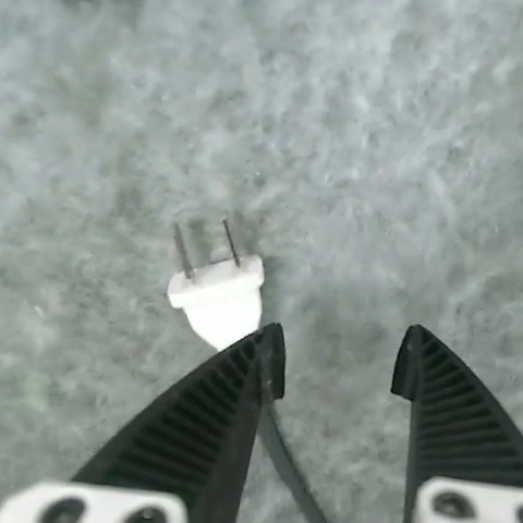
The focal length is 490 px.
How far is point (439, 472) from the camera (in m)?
0.083
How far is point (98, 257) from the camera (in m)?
0.132
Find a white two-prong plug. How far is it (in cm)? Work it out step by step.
Pixel: (218, 294)
Opposite edges: (170, 282), (259, 287)
Apparent size = √((259 − 170)² + (287 − 282)²) = 89 px
Physical size ≈ 2.4 cm
Distance = focal length × physical size ÷ apparent size = 490 × 2.4 ÷ 89 = 13.2 cm
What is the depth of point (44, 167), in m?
0.122
